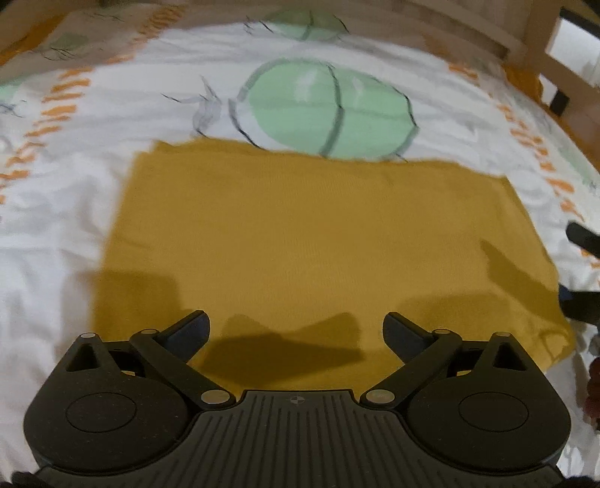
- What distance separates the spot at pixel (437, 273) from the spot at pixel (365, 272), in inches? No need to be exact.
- 2 in
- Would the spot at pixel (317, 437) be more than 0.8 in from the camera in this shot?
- yes
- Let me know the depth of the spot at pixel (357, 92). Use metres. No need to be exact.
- 0.32 m
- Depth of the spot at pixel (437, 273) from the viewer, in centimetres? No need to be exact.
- 18 cm
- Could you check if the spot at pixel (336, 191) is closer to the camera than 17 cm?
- no
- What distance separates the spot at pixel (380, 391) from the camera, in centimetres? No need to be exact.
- 6 cm
